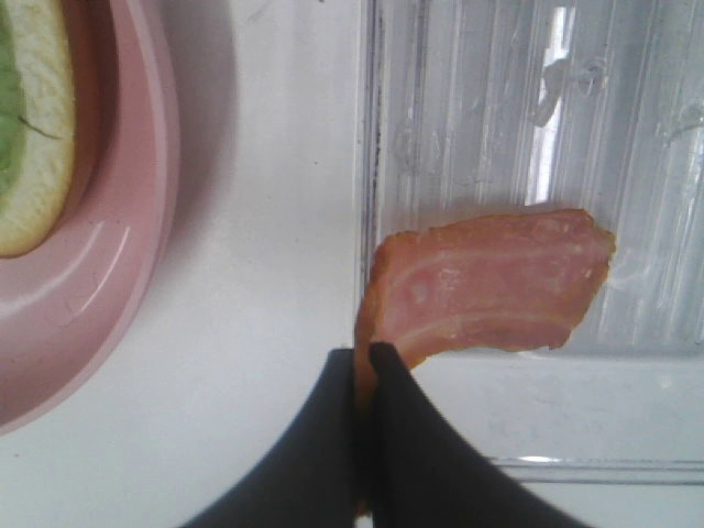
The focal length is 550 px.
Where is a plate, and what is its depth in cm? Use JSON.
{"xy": [72, 294], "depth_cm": 17.8}
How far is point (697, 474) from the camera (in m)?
0.21
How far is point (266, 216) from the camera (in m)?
0.18
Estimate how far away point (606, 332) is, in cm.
18.5
